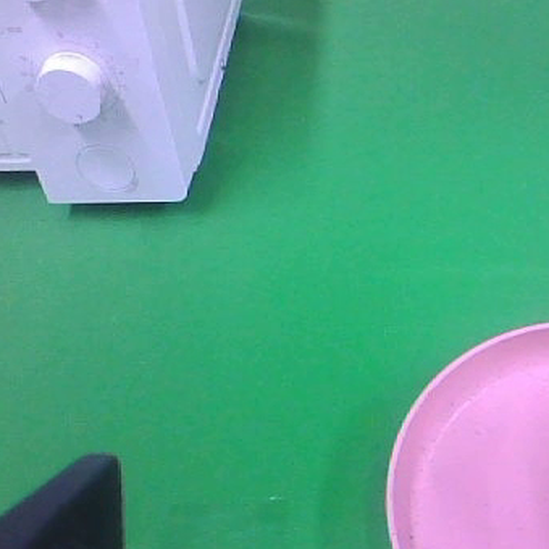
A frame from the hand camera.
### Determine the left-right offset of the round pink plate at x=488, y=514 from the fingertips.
Right 5.7 cm.

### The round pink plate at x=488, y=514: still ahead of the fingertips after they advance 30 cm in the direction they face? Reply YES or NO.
NO.

